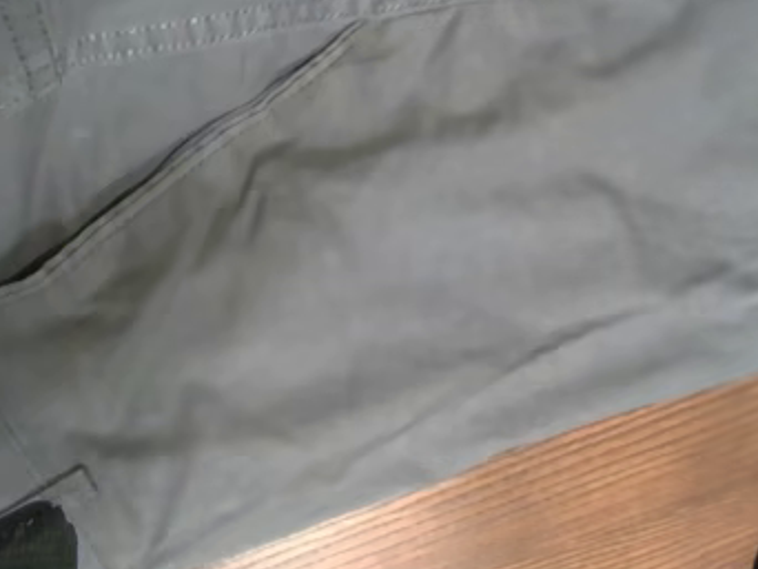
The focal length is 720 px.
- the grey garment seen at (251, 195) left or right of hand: left
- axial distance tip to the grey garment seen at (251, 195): 176 millimetres
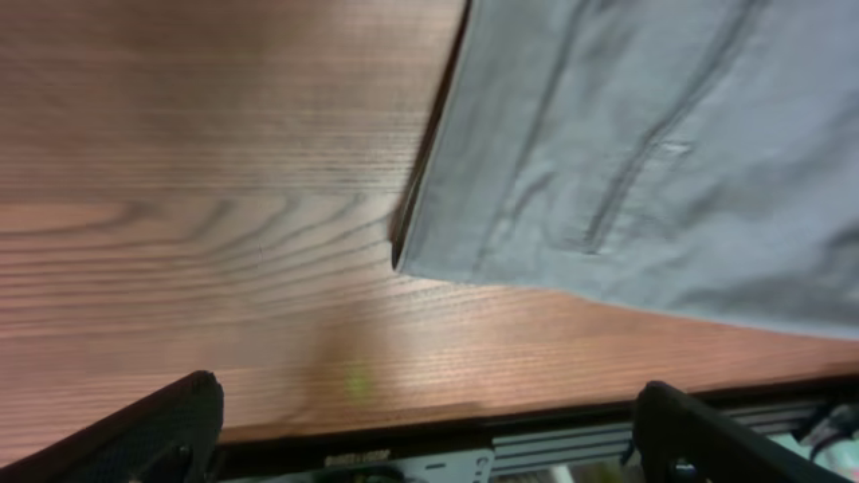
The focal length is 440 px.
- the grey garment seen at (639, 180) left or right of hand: right
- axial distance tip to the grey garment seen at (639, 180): 150 millimetres
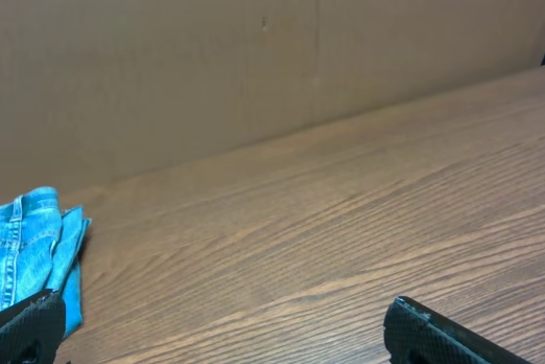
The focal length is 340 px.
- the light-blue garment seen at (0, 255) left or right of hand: left
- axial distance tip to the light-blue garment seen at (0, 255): 225 millimetres
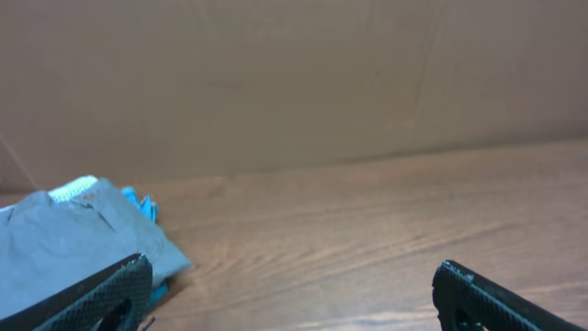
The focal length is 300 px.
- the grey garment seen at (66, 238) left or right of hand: left
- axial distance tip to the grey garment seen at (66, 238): 226 millimetres
